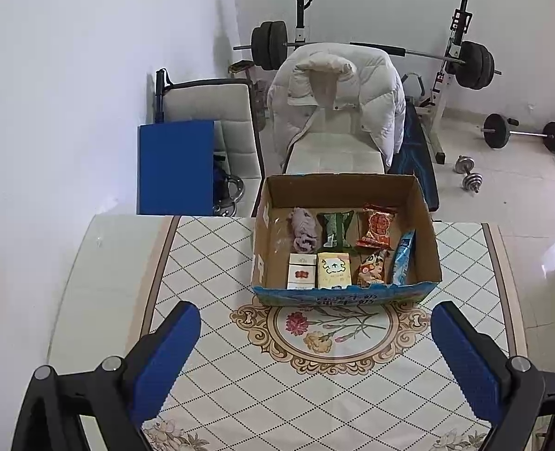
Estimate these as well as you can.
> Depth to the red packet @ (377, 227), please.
23.1 inches
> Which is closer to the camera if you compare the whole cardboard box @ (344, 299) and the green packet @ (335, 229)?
the whole cardboard box
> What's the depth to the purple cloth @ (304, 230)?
23.2 inches
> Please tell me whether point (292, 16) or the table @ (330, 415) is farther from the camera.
point (292, 16)
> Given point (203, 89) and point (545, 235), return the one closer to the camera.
point (203, 89)
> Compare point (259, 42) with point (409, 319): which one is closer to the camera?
point (409, 319)
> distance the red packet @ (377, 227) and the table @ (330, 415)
15.6 inches
